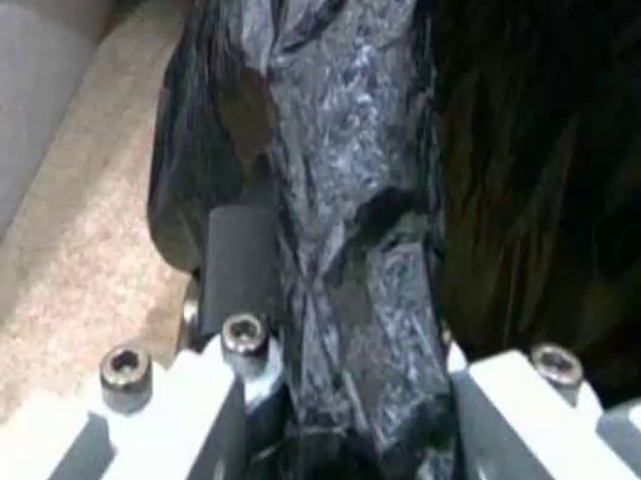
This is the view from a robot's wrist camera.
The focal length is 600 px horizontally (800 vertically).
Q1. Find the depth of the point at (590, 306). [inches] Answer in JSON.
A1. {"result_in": 9.4}

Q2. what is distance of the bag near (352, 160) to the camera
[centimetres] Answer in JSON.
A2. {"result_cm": 9.4}

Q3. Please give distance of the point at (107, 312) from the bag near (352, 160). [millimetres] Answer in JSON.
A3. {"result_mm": 469}

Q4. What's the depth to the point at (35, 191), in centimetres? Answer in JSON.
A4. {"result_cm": 60.0}

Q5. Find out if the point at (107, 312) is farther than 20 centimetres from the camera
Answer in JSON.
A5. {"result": true}

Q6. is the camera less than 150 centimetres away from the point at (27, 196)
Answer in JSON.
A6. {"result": true}

